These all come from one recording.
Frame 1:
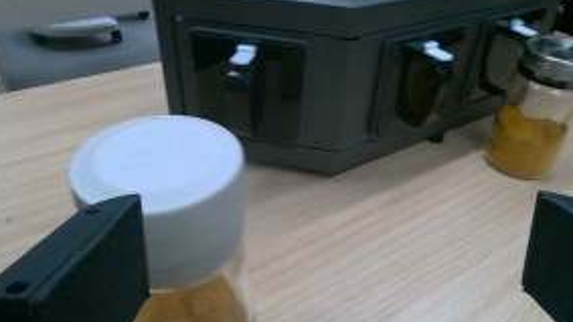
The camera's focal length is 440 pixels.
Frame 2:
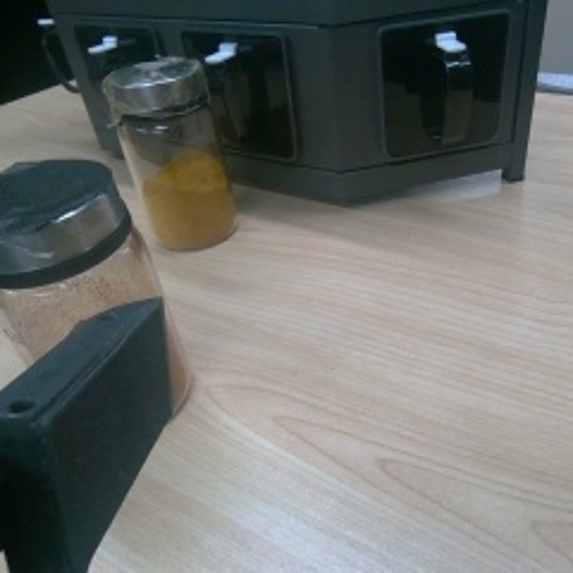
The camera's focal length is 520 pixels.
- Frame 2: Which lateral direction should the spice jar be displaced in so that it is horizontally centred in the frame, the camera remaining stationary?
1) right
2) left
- 1
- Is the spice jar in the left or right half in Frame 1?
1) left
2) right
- 2
